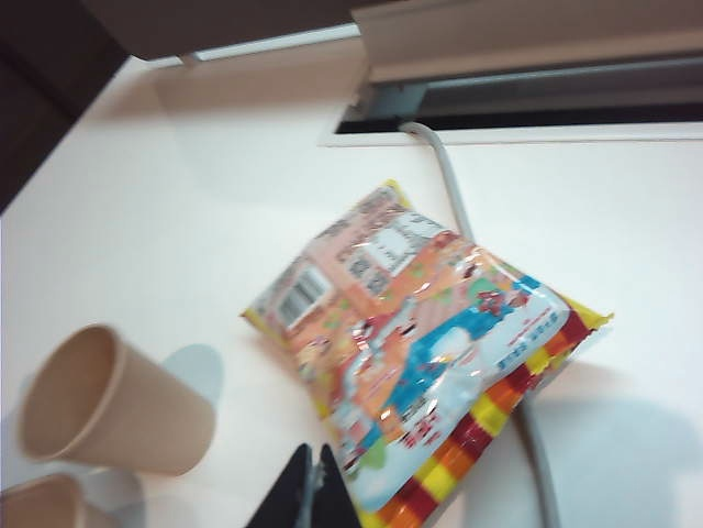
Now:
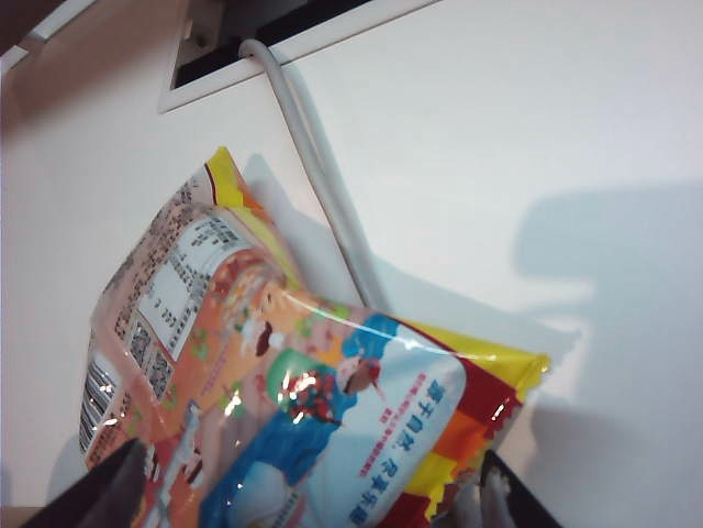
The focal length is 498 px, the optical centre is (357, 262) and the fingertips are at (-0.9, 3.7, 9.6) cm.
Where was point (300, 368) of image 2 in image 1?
[487, 288]
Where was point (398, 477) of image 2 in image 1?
[525, 352]
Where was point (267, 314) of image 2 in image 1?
[475, 259]
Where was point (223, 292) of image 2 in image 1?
[440, 246]
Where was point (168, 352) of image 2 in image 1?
[387, 272]
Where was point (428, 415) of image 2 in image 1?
[547, 327]
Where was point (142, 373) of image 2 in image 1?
[360, 282]
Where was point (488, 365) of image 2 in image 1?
[580, 313]
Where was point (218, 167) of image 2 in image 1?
[396, 188]
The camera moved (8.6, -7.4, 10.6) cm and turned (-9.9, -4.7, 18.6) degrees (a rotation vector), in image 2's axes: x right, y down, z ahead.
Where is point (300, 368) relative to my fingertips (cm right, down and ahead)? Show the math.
Same point in image 1: (487, 288)
Lens distortion: small
Without the rotation = (487, 288) rotated by (9.9, 4.7, -18.6) degrees = (521, 151)
Disparity in x = 521 - 300 = 221 px
Pixels from centre = 521 - 357 = 164 px
Depth = (focal length * move right - pixels from centre * move ahead) / disparity = (498 * 8.6 - 164 * 10.6) / 221 = (4282.8 - 1738.4) / 221 = 2544.4 / 221 = 11.5 cm
Right of the camera = (x - centre x) * depth / focal length = (300 - 357) * 11.5 / 498 = -1.3 cm
Down from the camera = (y - centre y) * depth / focal length = (368 - 262) * 11.5 / 498 = 2.4 cm
From the fingertips = (right, down, depth) - fingertips = (-1.3, 2.4, 11.5) - (-0.9, 3.7, 9.6) = (-0.4, -1.3, 1.9) cm
Between the fingers? no
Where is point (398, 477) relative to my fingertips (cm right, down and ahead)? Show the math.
Same point in image 1: (525, 352)
Lens distortion: small
Without the rotation = (525, 352) rotated by (9.9, 4.7, -18.6) degrees = (577, 202)
Disparity in y = 202 - 477 = -275 px
Pixels from centre = 202 - 262 = -60 px
Depth = (focal length * move down - pixels from centre * move ahead) / disparity = (498 * (-7.4) - (-60) * 10.6) / (-275) = (-3685.2 - (-636)) / (-275) = -3049.2 / (-275) = 11.1 cm
Right of the camera = (x - centre x) * depth / focal length = (398 - 357) * 11.1 / 498 = 0.9 cm
Down from the camera = (y - centre y) * depth / focal length = (477 - 262) * 11.1 / 498 = 4.8 cm
From the fingertips = (right, down, depth) - fingertips = (0.9, 4.8, 11.1) - (-0.9, 3.7, 9.6) = (1.8, 1.1, 1.5) cm
Between the fingers? maybe
